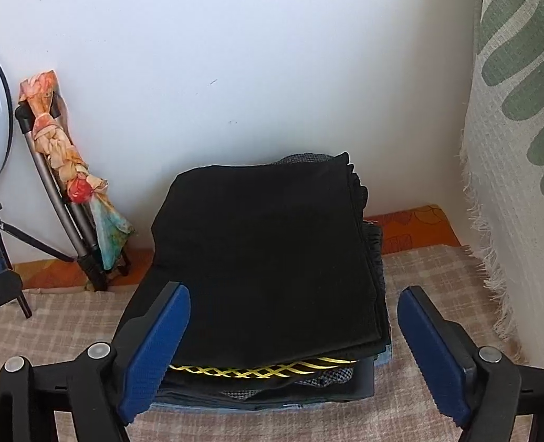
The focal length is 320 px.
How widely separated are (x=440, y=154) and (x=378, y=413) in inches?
13.33

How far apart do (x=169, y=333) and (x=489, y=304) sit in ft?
1.183

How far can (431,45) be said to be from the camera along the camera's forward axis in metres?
0.304

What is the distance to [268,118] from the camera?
0.375 m

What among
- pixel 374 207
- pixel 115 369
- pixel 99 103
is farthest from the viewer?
pixel 374 207

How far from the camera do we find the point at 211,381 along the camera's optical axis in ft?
0.791

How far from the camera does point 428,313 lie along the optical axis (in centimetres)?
8.7

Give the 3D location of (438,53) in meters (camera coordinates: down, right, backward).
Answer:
(-0.198, 0.198, -0.310)

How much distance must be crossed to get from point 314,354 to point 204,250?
0.503 ft

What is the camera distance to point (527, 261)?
24.2 cm

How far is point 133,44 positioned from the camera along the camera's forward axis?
310mm

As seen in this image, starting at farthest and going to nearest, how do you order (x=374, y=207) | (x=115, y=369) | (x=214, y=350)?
(x=374, y=207) > (x=214, y=350) > (x=115, y=369)

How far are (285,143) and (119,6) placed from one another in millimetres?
269

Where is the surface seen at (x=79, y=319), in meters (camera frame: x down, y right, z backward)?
(0.156, -0.296, -0.415)

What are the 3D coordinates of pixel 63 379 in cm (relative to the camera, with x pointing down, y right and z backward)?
(4.1, -5.3, -6.2)

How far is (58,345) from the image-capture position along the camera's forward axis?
1.252ft

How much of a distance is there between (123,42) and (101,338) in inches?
15.11

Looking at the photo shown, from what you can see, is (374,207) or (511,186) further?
(374,207)

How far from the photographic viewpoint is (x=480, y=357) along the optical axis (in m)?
0.066

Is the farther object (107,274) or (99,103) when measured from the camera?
(107,274)

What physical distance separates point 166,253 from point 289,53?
0.256 m

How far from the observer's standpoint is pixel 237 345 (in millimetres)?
234

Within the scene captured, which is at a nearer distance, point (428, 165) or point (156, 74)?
point (156, 74)
